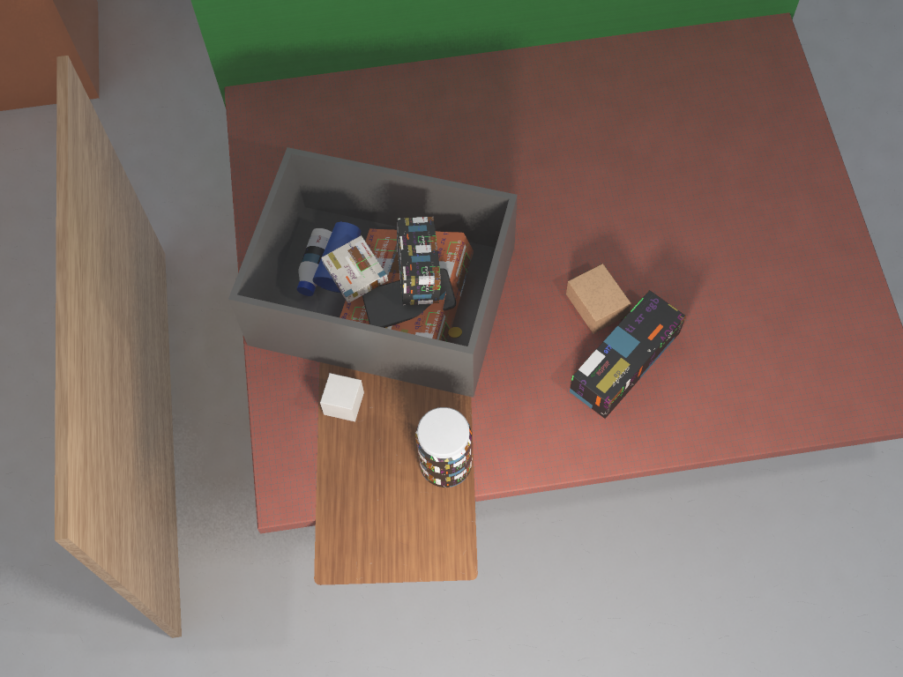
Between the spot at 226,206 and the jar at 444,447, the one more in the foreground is the jar at 444,447.
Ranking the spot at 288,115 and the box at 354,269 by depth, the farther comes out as the spot at 288,115.
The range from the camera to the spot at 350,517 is 1.83 meters.
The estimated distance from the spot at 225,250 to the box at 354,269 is 0.96 meters.
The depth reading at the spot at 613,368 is 1.86 meters.
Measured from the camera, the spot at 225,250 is 2.75 meters away.
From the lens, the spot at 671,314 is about 1.90 meters away.
